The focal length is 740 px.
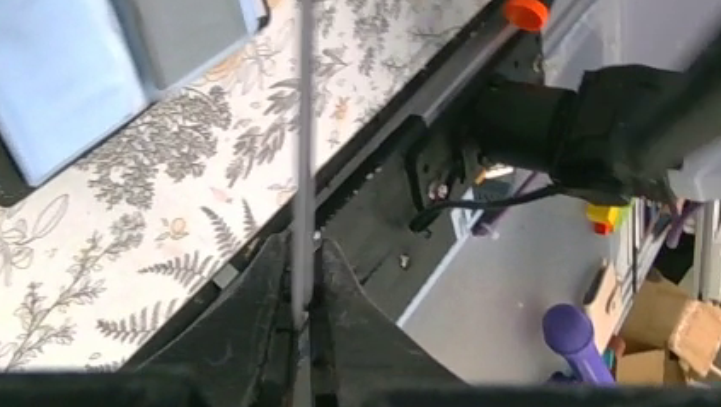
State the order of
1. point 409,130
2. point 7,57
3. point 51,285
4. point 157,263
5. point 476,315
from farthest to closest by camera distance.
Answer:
point 476,315, point 409,130, point 157,263, point 51,285, point 7,57

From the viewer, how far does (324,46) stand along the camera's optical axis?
39.8 cm

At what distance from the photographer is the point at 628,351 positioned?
3266mm

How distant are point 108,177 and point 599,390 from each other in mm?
291

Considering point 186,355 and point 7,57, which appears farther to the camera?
point 7,57

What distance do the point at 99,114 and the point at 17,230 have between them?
2.13 inches

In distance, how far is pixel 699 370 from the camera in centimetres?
318.6

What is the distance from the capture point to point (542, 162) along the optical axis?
51.5 cm

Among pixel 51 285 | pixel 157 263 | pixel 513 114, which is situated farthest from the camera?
pixel 513 114

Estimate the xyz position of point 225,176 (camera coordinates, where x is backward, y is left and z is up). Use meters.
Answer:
(-0.358, 0.067, 0.014)

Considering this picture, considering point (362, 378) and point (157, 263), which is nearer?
point (362, 378)

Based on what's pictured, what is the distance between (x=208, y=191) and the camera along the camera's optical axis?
350 mm

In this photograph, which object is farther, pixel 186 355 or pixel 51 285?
pixel 51 285

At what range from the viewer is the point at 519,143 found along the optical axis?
20.49 inches

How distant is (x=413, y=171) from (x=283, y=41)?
153 mm

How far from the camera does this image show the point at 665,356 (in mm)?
3215

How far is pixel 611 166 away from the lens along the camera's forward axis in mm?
460

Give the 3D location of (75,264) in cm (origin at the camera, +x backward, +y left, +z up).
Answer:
(-29.7, 11.8, -2.5)

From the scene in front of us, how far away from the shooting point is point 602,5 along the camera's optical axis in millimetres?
736

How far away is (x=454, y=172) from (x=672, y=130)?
15.49 inches

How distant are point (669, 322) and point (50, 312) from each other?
10.528ft

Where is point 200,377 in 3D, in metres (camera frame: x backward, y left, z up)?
(-0.077, 0.017, -0.018)

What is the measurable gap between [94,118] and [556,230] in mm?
565
